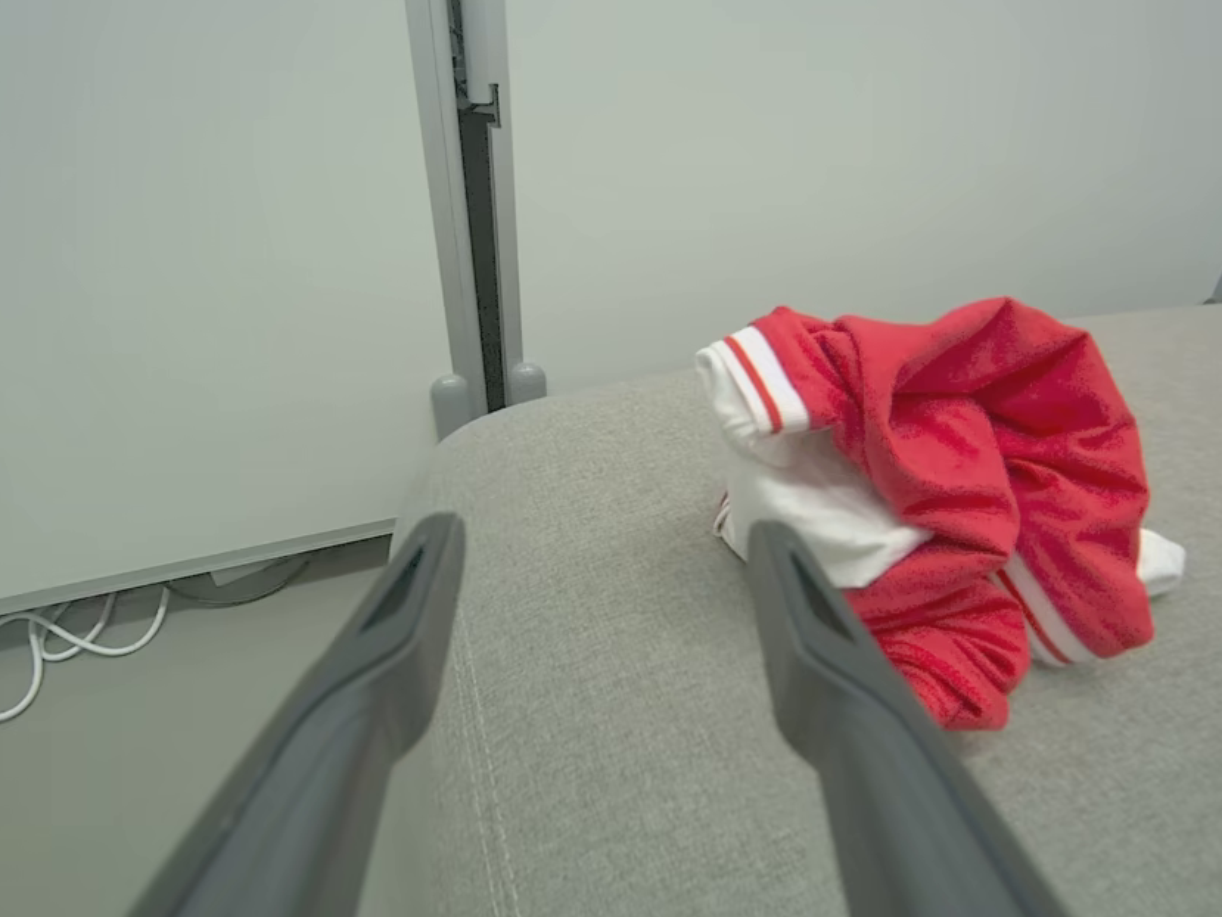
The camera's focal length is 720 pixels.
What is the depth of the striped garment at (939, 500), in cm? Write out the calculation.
Real span ≈ 12.5 cm
Edge pixels: (839, 317), (1030, 665)
Apparent span = √((1030 - 839)² + (665 - 317)²) = 397 px
Distance from the camera = focal length · real span / apparent span = 720 · 12.5 / 397 = 22.7 cm
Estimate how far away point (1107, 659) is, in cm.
24.6
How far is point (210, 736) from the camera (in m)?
0.65
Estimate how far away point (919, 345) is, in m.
0.22
